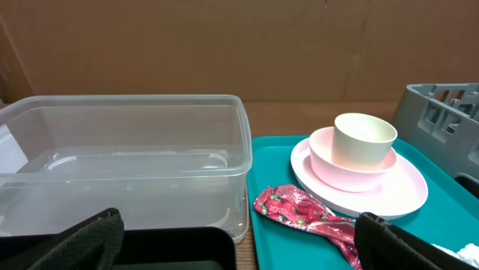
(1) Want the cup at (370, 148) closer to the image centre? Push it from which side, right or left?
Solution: right
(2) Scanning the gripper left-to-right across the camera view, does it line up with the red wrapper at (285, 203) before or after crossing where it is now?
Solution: after
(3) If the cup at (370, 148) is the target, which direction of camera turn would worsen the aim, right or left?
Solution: left
